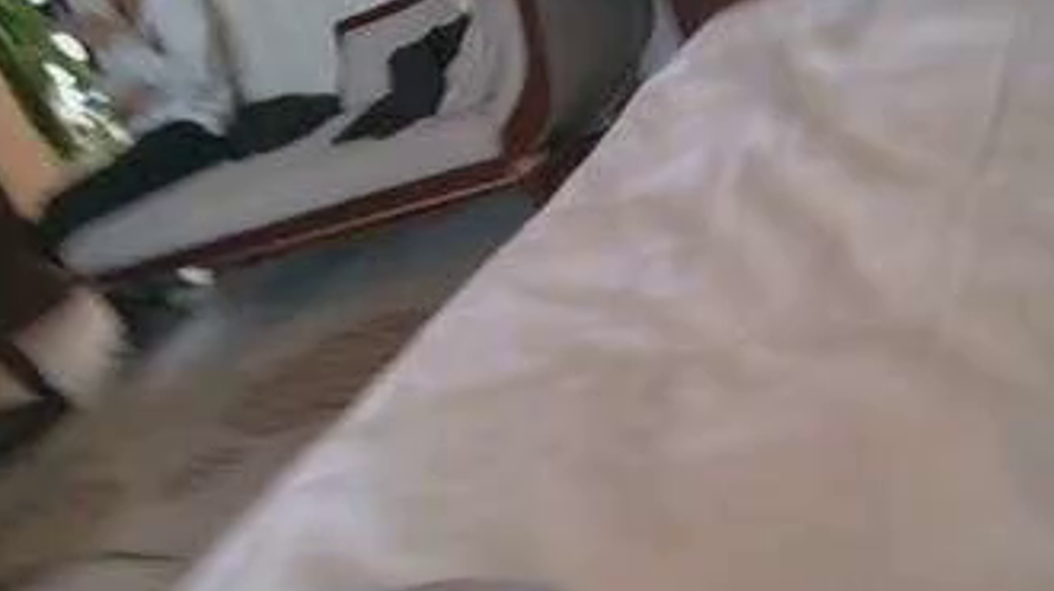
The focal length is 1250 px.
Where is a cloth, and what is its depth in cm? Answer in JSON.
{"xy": [174, 148], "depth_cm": 381.6}
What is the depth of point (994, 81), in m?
0.938
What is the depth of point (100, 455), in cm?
306.1
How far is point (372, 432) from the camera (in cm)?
73.3
